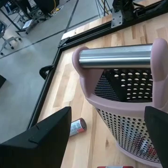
Sighting down the gripper, is the grater located at x=124, y=125 within 4 centimeters of that line? (Y/N) Answer: N
How far ahead of the fingertips is the grater located at x=124, y=125, measured along the gripper's pointing direction? Answer: 7.6 centimeters
